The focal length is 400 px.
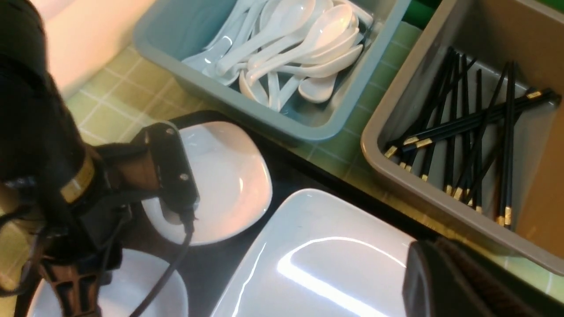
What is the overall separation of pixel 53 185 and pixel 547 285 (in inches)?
18.53

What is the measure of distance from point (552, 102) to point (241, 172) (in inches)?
16.52

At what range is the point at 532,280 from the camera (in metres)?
0.430

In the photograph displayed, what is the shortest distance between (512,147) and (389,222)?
189mm

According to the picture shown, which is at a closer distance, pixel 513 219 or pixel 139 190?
pixel 139 190

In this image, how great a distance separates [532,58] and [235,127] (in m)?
0.387

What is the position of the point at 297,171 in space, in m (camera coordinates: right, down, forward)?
(0.008, 0.006, 0.448)

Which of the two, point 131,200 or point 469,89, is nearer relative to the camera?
point 131,200

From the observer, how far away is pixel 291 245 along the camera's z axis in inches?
16.05

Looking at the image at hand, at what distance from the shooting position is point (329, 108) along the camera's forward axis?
18.55 inches

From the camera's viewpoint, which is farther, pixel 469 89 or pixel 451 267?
pixel 469 89

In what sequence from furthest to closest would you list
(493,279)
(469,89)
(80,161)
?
(469,89), (80,161), (493,279)

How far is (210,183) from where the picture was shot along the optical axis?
42.9 cm

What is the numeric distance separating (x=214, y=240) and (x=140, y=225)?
8.2 centimetres

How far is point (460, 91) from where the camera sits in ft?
1.721

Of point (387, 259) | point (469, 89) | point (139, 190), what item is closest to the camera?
point (139, 190)

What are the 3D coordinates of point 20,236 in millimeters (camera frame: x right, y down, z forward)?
(-265, 70, 394)

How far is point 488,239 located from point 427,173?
10.1cm

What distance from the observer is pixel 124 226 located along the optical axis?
0.407m

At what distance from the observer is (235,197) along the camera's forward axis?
1.396ft

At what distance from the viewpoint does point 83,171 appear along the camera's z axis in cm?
25.5

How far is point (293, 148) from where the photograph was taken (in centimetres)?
46.1

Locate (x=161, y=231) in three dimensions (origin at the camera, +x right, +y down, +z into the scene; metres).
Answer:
(-0.123, 0.063, 0.386)
